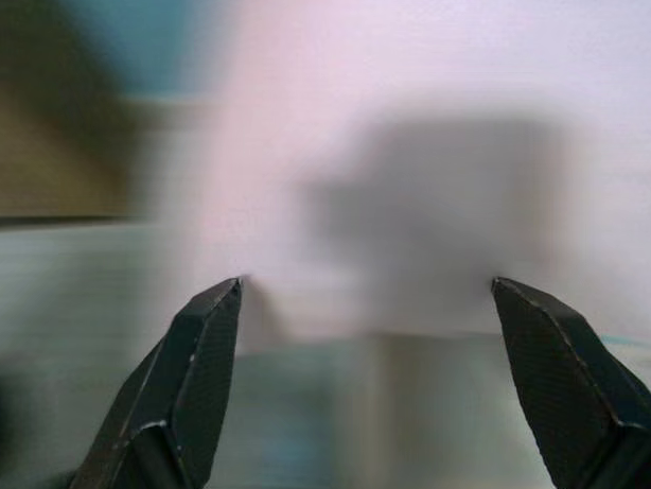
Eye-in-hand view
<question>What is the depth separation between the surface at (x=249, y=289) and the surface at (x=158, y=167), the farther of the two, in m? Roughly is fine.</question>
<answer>0.76</answer>
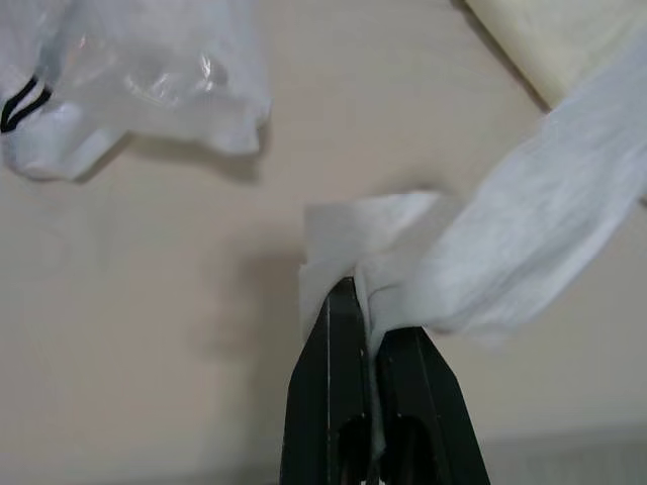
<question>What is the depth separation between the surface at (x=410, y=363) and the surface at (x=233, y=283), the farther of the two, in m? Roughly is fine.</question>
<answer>0.27</answer>
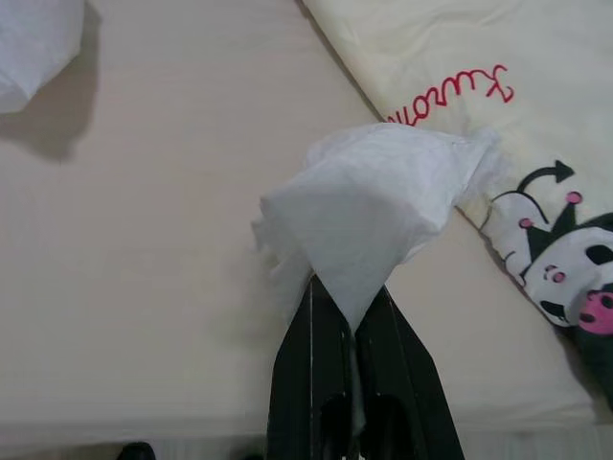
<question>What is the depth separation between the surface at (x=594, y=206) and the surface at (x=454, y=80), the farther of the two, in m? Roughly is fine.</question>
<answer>0.05</answer>
